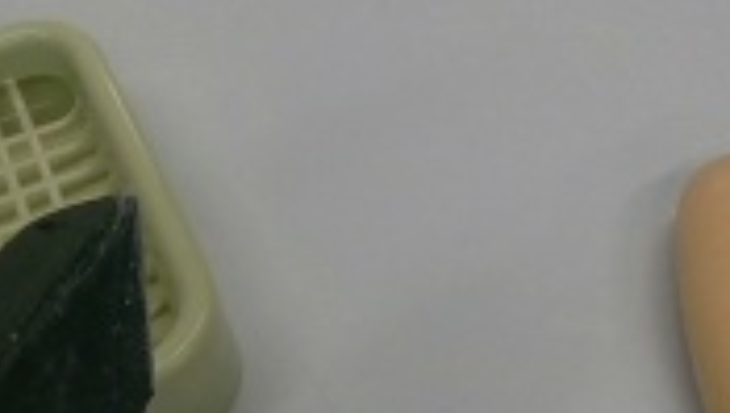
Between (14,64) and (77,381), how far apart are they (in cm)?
19.2

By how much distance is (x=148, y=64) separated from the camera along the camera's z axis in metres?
0.286

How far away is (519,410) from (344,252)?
0.204ft

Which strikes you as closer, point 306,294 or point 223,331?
point 223,331

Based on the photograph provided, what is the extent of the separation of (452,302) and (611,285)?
42 mm

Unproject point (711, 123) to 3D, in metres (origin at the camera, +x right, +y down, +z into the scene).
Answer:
(0.104, -0.025, 0.269)

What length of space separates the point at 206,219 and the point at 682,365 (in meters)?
0.130

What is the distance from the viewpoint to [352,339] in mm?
228

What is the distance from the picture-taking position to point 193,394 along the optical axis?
0.655 ft

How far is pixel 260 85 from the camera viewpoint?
0.921 ft

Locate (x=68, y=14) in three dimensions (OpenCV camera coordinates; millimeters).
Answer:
(-98, -64, 300)

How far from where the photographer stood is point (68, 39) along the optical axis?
24.7 centimetres

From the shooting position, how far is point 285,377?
0.730 feet

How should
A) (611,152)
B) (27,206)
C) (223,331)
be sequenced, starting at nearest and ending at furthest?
(223,331) < (27,206) < (611,152)

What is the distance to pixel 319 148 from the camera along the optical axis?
265mm

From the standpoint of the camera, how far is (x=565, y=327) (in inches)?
9.02

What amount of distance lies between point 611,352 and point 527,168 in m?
0.060

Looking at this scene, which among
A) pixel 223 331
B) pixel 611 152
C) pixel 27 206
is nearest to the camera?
pixel 223 331

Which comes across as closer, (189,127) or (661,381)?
(661,381)

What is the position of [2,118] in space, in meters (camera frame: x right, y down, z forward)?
(-0.101, -0.024, 0.252)

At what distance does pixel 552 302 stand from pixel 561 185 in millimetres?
39

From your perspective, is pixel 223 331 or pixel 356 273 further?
pixel 356 273

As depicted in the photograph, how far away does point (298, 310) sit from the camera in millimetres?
233
